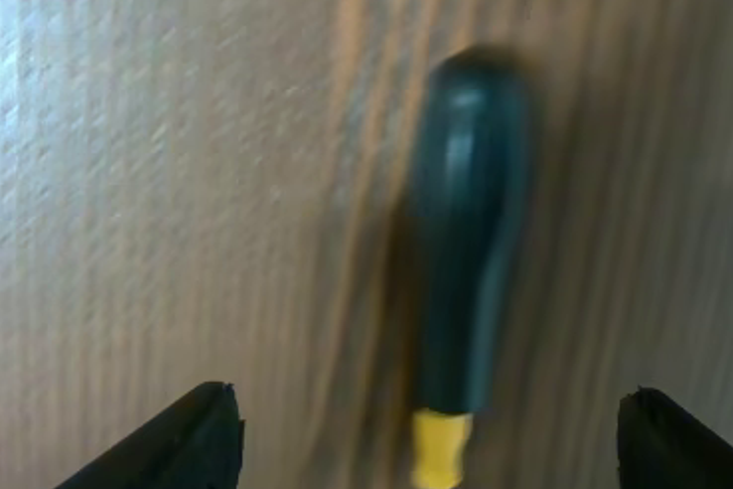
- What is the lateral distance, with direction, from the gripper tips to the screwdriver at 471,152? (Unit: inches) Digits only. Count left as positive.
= -0.4
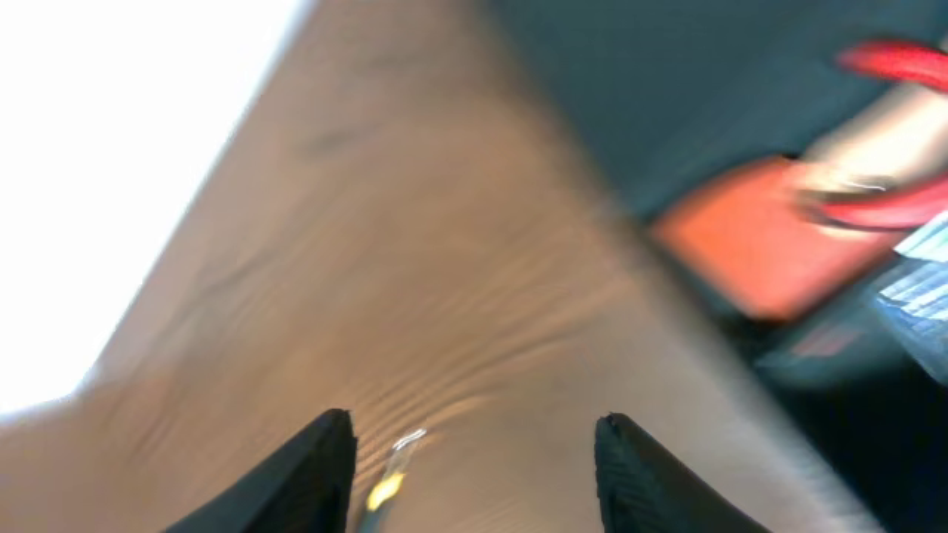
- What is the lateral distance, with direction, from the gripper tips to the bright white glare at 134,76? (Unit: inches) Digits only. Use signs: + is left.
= 10.7
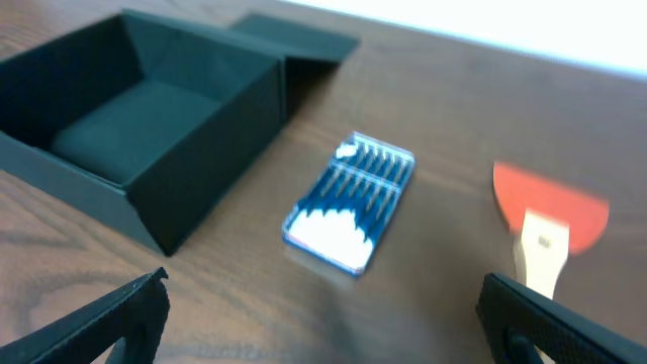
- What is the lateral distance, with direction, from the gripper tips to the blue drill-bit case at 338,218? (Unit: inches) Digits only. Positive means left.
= -0.5
